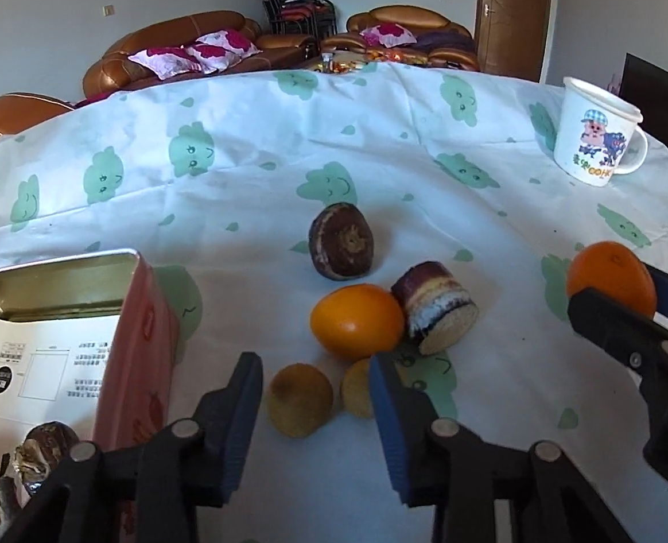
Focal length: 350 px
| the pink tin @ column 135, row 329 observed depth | 4.7 inches |
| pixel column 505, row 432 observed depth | 5.1 inches |
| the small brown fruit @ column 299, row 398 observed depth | 4.8 inches |
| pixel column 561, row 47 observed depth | 107.3 inches |
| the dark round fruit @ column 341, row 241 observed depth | 7.2 inches |
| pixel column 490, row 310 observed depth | 7.0 inches |
